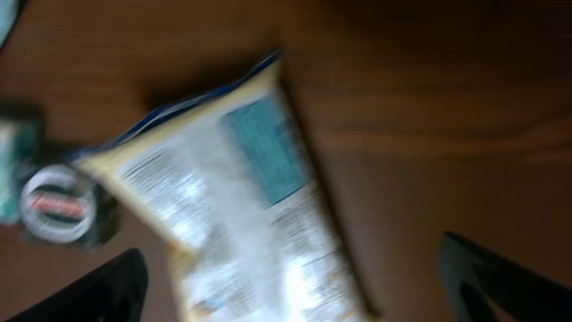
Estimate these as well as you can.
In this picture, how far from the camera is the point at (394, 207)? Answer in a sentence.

The point at (394, 207) sits about 21.3 cm away.

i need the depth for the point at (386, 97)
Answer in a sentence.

It's roughly 19.9 cm from the lens.

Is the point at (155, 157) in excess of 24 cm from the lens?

No.

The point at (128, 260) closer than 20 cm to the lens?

Yes.

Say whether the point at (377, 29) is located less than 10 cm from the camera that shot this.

No.

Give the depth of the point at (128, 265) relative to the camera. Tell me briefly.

Estimated at 8.6 cm.

